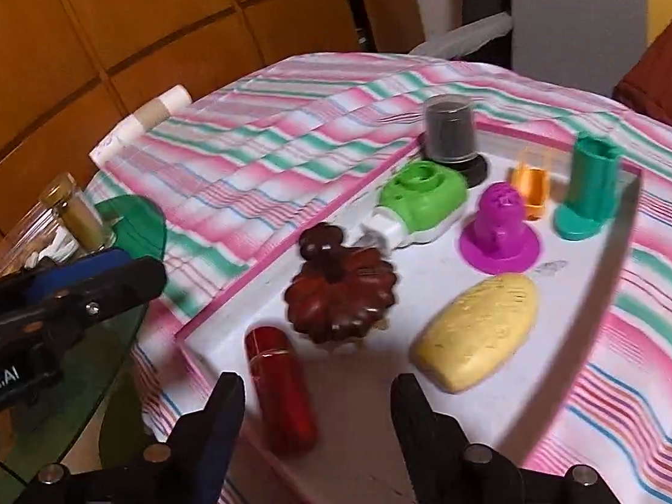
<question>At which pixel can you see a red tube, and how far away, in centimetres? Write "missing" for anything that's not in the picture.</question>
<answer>(282, 390), 18 cm</answer>
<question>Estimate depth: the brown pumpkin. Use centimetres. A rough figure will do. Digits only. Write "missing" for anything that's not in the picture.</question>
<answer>19</answer>
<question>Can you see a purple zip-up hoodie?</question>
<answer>No</answer>
